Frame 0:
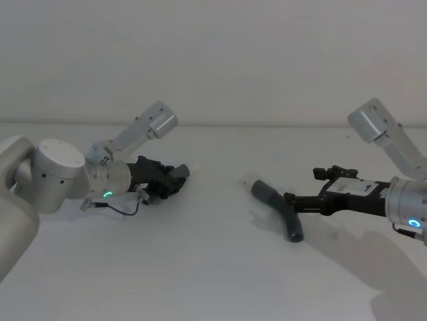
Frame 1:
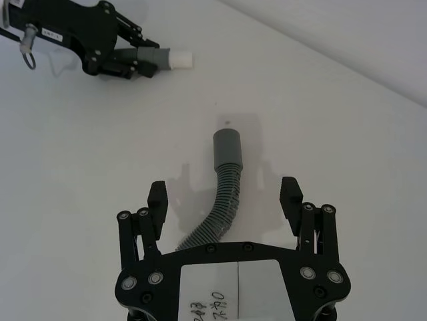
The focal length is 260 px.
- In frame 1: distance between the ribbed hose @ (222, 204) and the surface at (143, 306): 4.6 in
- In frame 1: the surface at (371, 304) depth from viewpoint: 8.0 in
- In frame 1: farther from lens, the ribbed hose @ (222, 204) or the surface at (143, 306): the ribbed hose @ (222, 204)
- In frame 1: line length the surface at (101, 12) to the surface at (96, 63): 2.0 in
